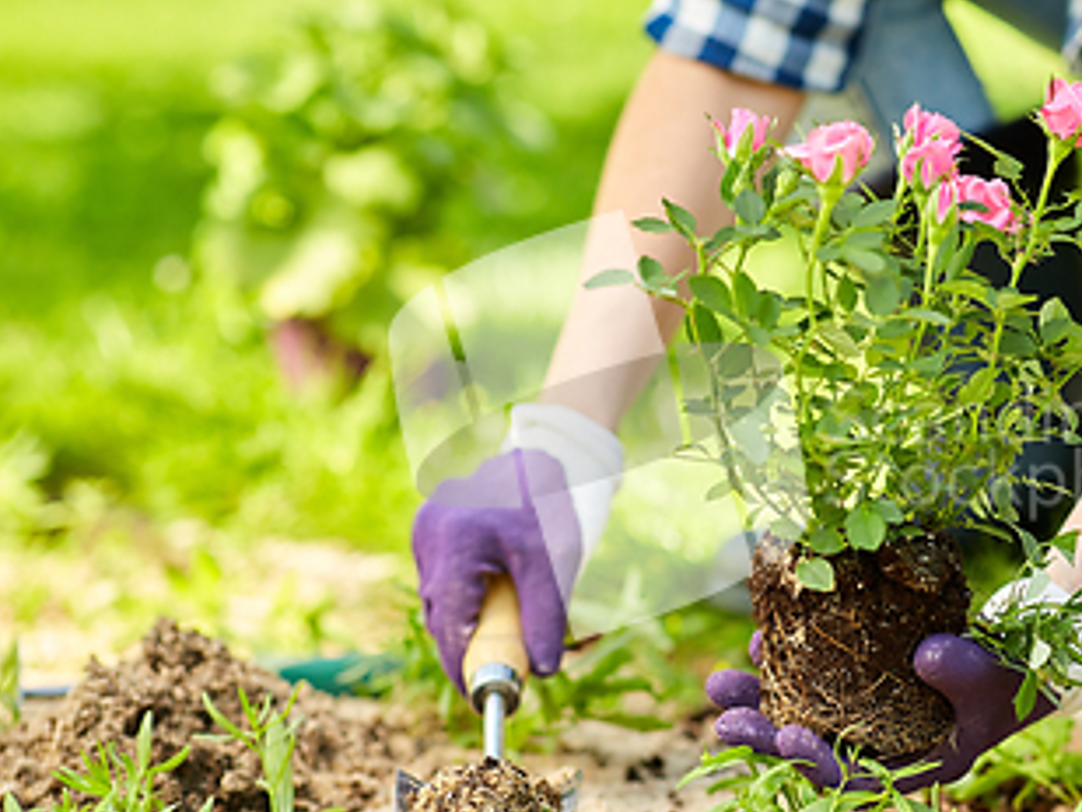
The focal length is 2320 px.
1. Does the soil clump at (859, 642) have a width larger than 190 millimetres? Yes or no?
no
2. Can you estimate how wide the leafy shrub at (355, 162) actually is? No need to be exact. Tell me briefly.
Best guess: 297 millimetres.
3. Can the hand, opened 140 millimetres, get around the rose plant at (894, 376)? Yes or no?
no
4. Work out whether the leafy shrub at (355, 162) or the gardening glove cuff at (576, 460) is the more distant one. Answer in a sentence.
The more distant is the leafy shrub.
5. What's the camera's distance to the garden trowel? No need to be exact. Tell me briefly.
Around 1128 millimetres.
